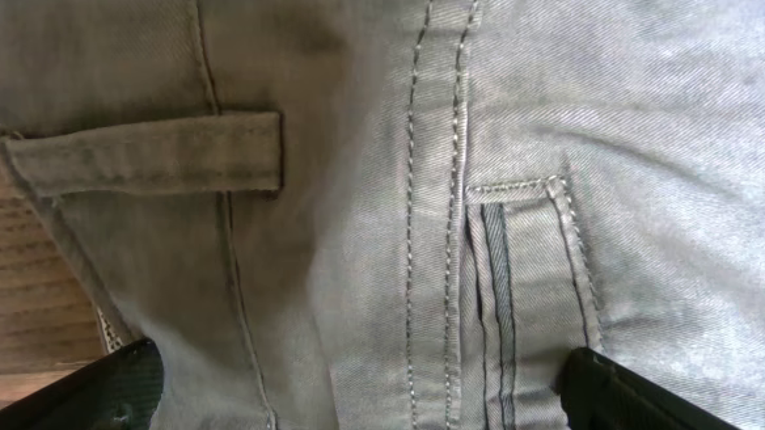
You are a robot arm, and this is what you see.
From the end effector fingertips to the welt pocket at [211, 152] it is 6 centimeters.
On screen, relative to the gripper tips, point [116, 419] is lower.
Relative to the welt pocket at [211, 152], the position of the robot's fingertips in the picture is lower.
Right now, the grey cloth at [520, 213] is 5 centimeters from the gripper tips.
